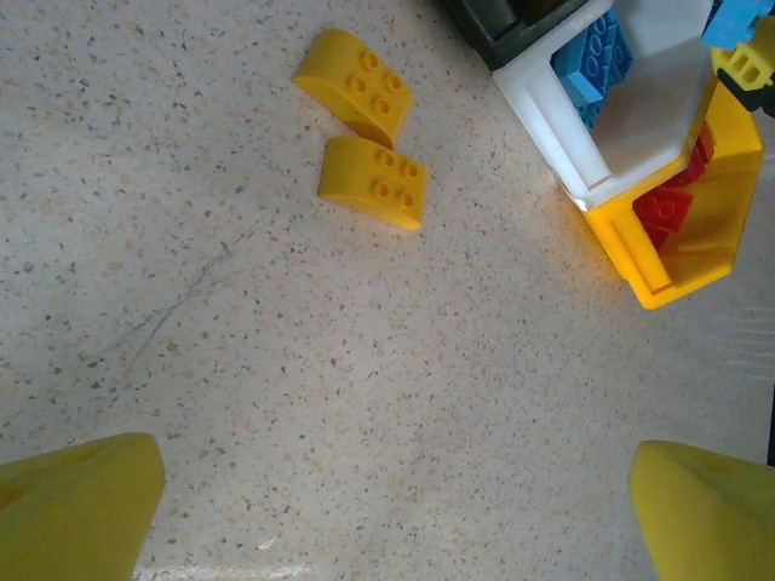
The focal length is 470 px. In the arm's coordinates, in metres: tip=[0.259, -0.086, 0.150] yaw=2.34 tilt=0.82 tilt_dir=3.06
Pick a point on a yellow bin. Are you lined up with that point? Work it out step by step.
Yellow bin: at (655, 274)
Spot straight below the gripper: (194, 376)
Error right in the image ~ 0.335 m
Error up in the image ~ 0.056 m
Image right, in the arm's axes = (cos(yaw), sin(yaw)) = (cos(2.34), sin(2.34)) = (-0.696, 0.718)
Image up, in the arm's axes = (-sin(yaw), cos(yaw)) = (-0.718, -0.696)
Move = error right * image right + error up * image up = 0.335 * (-0.696, 0.718) + 0.056 * (-0.718, -0.696) = (-0.273, 0.202) m
New position = tip + move = (0.259, -0.086) + (-0.273, 0.202) = (-0.014, 0.116) m
Distance to move = sqrt((-0.273)**2 + 0.202**2) = 0.340 m
Lined up (within 0.02 m)? 0.340 >= 0.02, so no
